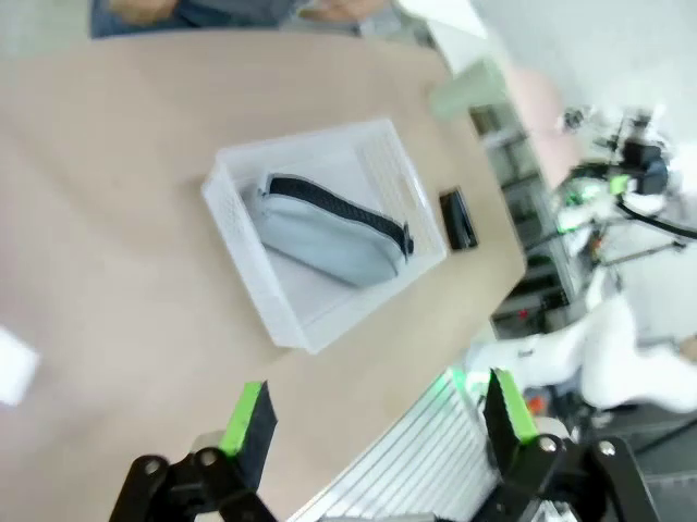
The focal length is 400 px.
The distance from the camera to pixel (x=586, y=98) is 82.7 in.
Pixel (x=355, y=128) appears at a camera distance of 19.3 in.
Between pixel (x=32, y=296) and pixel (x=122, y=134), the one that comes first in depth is pixel (x=32, y=296).
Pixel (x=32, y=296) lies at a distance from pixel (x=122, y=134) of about 7.7 in.
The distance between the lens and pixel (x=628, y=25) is 65.5 in.
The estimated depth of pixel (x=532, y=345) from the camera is 32.8 in.
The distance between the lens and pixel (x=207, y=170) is 16.7 in.
